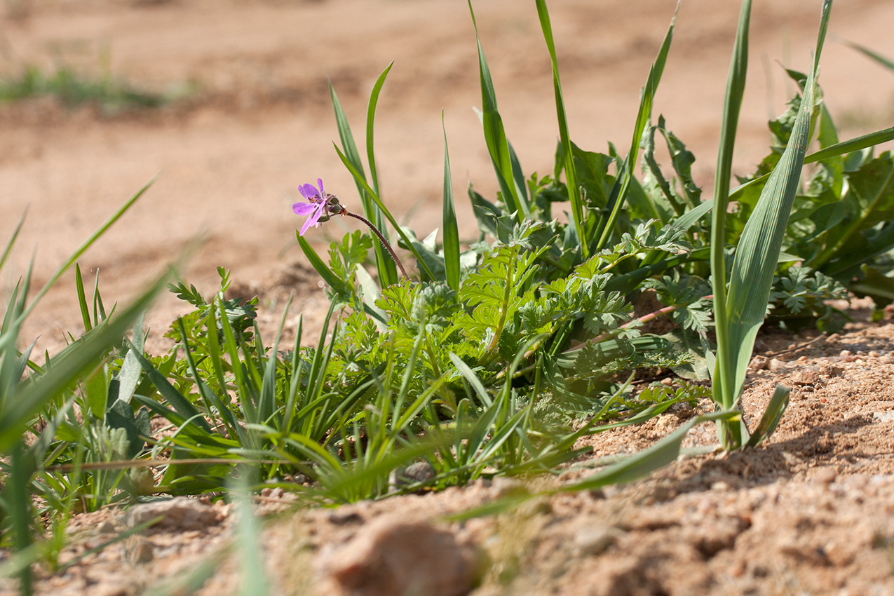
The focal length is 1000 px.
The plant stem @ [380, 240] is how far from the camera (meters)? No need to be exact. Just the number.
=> 0.26
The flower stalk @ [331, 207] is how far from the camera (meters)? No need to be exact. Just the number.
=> 0.24
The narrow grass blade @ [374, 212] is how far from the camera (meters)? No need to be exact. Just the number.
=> 0.27
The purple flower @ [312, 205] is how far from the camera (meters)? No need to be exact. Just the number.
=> 0.24
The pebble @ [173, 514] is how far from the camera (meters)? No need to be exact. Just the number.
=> 0.20
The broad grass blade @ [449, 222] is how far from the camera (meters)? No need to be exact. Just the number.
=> 0.25
